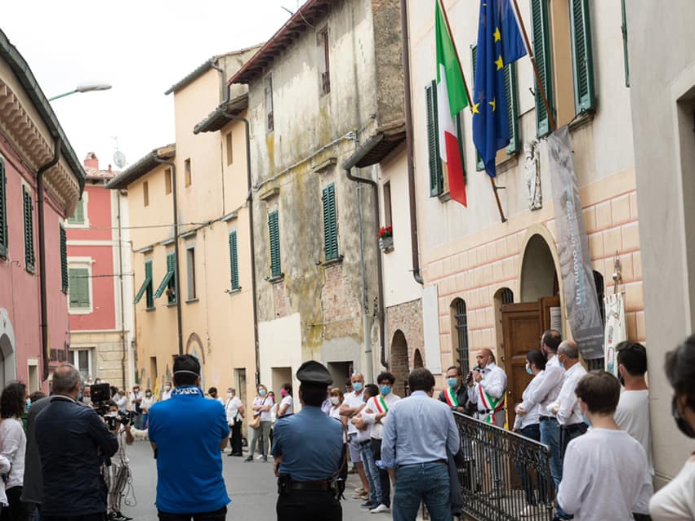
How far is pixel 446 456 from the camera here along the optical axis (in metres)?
10.2

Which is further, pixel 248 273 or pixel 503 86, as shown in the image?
pixel 248 273

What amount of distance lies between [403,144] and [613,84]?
9.82m

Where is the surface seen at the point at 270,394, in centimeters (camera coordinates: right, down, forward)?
(-182, 319, 2968)

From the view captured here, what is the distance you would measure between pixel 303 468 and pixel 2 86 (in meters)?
11.5

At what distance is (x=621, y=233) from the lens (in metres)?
12.7

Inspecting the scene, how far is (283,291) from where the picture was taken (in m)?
31.2

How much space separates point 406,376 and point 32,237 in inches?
300

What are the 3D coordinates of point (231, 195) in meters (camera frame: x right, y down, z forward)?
(-3.31, -1.85, 35.64)

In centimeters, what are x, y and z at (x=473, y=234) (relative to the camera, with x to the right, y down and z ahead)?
(185, -38, 1834)

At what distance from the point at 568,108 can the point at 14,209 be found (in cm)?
1078

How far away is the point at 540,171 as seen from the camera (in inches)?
605

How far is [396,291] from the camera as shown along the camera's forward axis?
23606mm

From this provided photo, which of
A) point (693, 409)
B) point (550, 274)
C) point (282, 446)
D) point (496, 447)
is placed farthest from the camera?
point (550, 274)

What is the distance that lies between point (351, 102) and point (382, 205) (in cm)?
278

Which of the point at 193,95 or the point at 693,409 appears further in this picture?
the point at 193,95

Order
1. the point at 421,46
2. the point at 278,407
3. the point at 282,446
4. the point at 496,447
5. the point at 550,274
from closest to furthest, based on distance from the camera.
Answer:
the point at 282,446
the point at 496,447
the point at 550,274
the point at 421,46
the point at 278,407

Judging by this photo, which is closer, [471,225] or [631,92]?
[631,92]

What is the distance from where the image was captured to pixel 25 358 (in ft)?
73.0

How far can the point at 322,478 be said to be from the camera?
8.16 meters

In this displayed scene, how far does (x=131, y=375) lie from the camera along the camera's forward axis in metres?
51.8

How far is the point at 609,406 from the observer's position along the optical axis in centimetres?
633

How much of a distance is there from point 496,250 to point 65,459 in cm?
947
